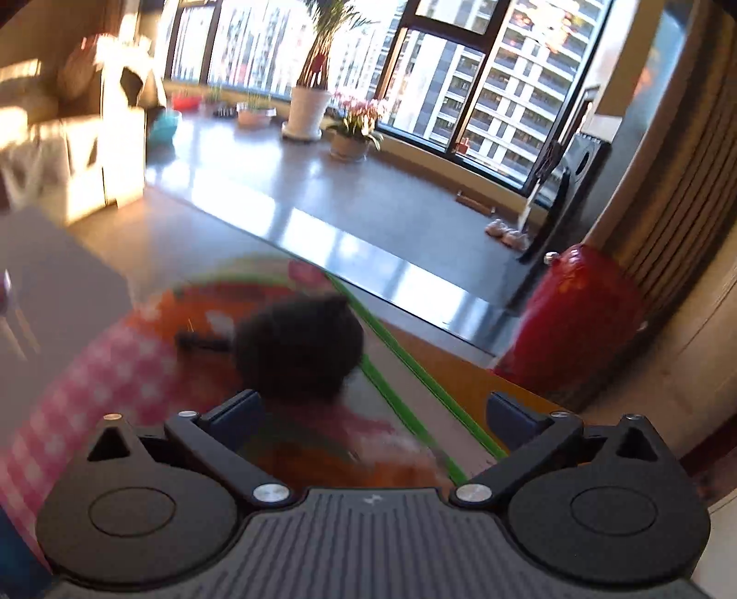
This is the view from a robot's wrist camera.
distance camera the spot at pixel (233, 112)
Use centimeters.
The spot at pixel (233, 112) sits about 245.7 centimeters away.
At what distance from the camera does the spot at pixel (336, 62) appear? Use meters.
About 2.081 meters.
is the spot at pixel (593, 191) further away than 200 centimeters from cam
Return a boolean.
False
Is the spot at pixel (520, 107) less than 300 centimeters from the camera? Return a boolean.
True
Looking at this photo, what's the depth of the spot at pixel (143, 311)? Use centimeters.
Somewhere near 26.4 centimeters.
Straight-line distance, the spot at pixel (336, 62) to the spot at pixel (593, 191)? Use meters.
2.141 meters or so.
